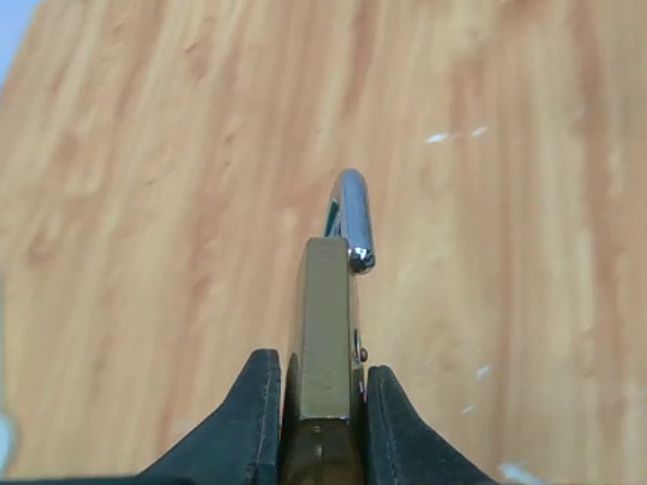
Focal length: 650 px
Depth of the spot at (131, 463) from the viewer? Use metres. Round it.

About 0.46 m

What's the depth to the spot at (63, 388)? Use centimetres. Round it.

About 52 cm

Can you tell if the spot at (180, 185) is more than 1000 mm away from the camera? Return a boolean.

False

